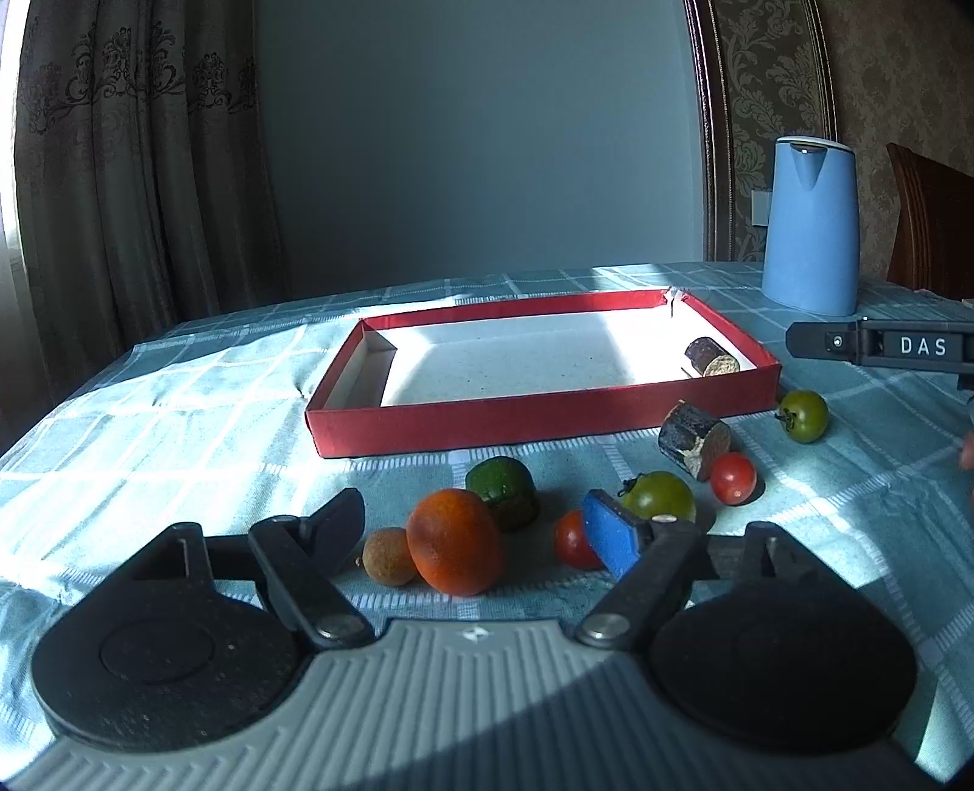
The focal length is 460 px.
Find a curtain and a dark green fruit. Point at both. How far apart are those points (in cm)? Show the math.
Curtain: at (122, 183), depth ≈ 62.8 cm
Dark green fruit: at (503, 490), depth ≈ 19.6 cm
Offset across the image ≈ 86.1 cm
Depth offset = 62.8 - 19.6 = 43.2 cm
Distance = √(offset across the image² + depth offset²) = √(86.1² + 43.2²) = 96.3 cm
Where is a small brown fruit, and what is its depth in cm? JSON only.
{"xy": [390, 557], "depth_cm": 17.0}
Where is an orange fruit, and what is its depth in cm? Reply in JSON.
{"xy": [454, 542], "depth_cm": 15.6}
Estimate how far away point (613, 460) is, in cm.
24.6
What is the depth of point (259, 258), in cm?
122.2
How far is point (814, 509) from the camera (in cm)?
17.7
